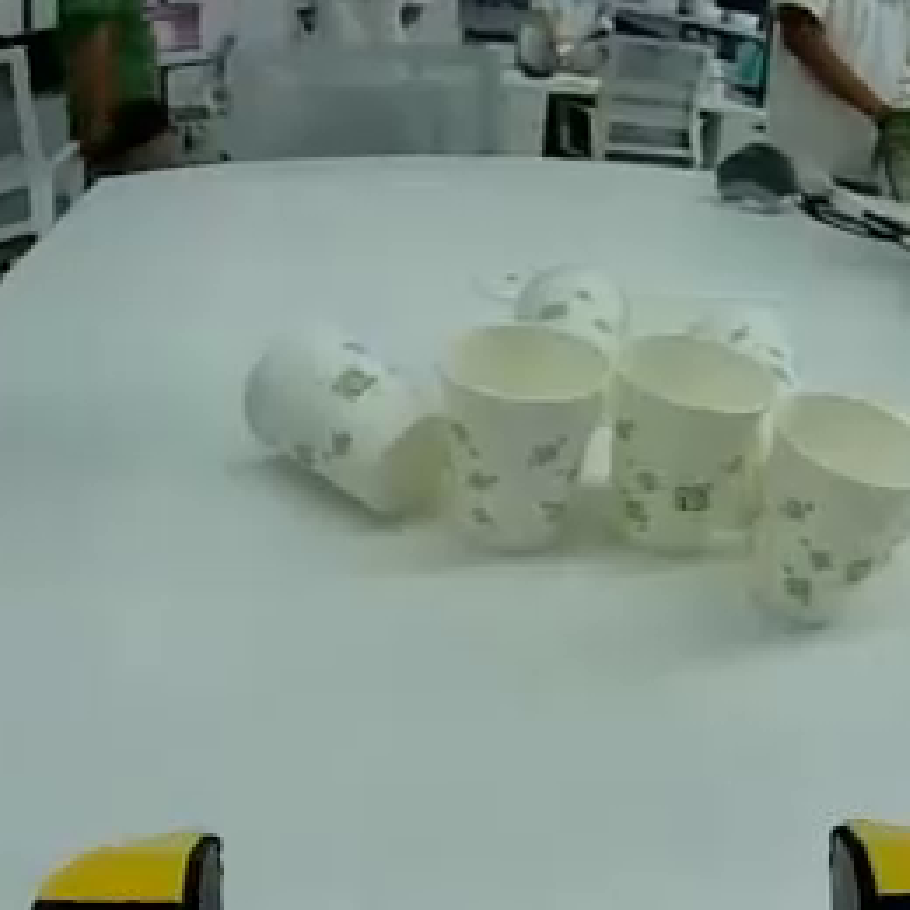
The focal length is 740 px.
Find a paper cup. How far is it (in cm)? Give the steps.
Location: (694, 376)
Edge pixels: (657, 546), (708, 342)
Size in pixels = √((708 − 657)² + (546 − 342)²) = 210 px
True size ≈ 9.8 cm
Distance = focal length × true size ÷ size in pixels = 740 × 9.8 ÷ 210 = 34.5 cm
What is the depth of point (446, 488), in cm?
34.1
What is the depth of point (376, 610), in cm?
30.0
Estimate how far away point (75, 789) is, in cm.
21.3
